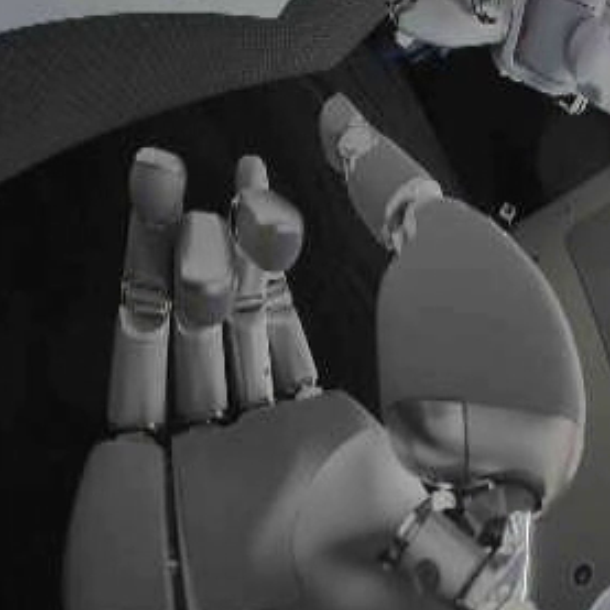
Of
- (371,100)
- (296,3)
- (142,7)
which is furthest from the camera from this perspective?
(371,100)

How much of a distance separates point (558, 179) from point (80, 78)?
113.42 inches

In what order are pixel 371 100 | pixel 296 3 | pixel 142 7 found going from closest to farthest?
pixel 142 7 → pixel 296 3 → pixel 371 100

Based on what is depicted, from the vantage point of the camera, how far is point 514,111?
166.6 centimetres

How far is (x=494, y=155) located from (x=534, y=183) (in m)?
0.432

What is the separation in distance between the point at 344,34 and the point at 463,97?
1904mm

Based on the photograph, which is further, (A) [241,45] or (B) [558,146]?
(B) [558,146]

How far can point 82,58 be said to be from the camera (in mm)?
147

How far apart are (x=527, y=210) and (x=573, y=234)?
50.7 centimetres

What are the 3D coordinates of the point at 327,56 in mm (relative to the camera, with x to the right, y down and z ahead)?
(41, -390, 493)

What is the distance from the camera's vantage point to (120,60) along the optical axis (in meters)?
0.178

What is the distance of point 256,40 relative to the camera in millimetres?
296

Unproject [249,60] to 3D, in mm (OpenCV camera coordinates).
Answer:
(-77, -254, 328)

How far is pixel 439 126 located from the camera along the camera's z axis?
1.957m

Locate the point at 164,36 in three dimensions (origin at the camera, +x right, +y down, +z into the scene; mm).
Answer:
(-126, -176, 191)

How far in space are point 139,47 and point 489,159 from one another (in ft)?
8.280

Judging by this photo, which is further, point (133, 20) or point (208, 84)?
point (208, 84)

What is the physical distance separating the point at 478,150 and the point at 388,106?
1044 millimetres

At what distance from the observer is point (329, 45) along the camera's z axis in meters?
0.454

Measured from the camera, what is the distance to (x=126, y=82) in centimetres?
20.6

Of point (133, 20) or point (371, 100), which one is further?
point (371, 100)

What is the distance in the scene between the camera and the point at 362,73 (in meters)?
1.321

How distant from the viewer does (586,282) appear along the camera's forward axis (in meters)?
1.455
